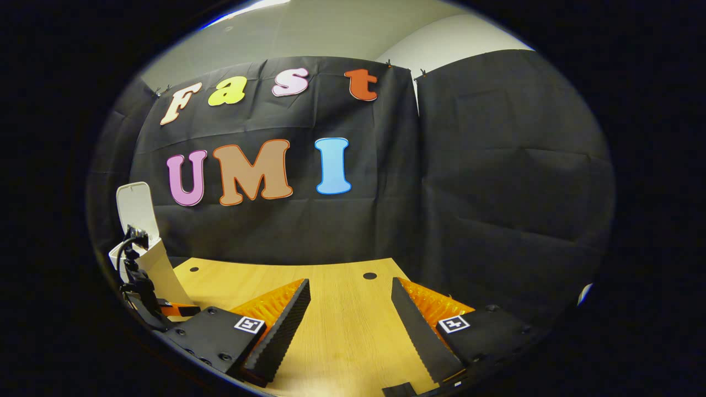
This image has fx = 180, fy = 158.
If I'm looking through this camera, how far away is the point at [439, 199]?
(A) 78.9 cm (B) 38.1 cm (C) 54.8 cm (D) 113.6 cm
A
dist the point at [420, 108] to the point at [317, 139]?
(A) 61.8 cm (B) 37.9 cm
A
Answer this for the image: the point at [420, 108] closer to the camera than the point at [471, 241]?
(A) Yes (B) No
B
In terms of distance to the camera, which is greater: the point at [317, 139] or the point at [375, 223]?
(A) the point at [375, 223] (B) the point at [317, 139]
A
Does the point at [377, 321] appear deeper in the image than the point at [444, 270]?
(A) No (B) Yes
A
